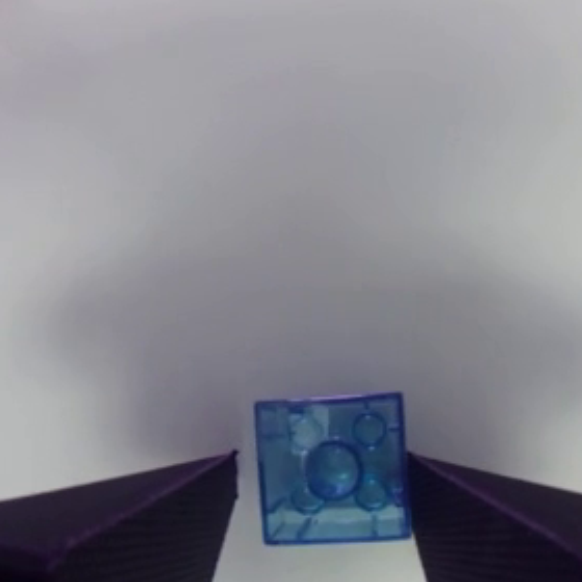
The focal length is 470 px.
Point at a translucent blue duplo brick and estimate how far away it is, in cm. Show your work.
Location: (329, 437)
Opposite edges: (327, 397), (337, 542)
Size in pixels = sqrt((337 - 327)**2 + (542 - 397)**2) = 145 px
True size ~ 3.4 cm
Depth = focal length * true size / size in pixels = 470 * 3.4 / 145 = 11.0 cm
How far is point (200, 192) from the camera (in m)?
0.14
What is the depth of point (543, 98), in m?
0.13
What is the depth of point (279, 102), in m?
0.14
